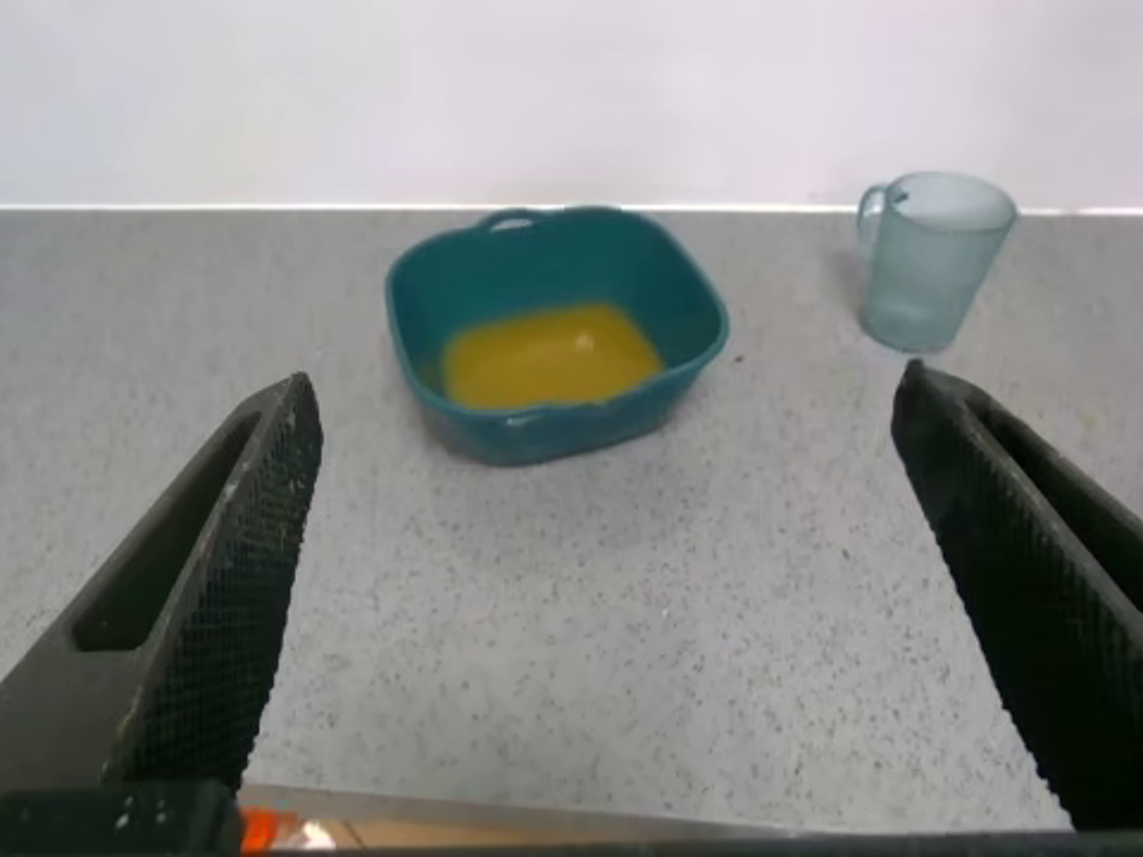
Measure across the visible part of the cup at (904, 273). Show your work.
True size ≈ 12.7 cm
Endpoints: (872, 337), (956, 174)
Apparent size = √((956 - 872)² + (337 - 174)²) = 183 px
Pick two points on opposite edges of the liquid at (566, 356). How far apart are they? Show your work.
True size ≈ 15.9 cm
Endpoints: (443, 374), (650, 344)
Apparent size = √((650 - 443)² + (374 - 344)²) = 209 px
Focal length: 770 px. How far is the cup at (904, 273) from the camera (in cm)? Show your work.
Distance = focal length × true size / apparent size = 770 × 12.7 / 183 = 53.4 cm
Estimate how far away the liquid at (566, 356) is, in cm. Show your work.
Distance = focal length × true size / apparent size = 770 × 15.9 / 209 = 58.6 cm
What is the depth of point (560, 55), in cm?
65.8
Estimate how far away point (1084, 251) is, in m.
0.658
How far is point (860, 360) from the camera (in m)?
0.575
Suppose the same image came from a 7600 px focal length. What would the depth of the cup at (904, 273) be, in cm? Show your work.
Distance = focal length × true size / apparent size = 7600 × 12.7 / 183 = 527.4 cm
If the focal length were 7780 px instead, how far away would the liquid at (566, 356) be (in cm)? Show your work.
Distance = focal length × true size / apparent size = 7780 × 15.9 / 209 = 591.9 cm
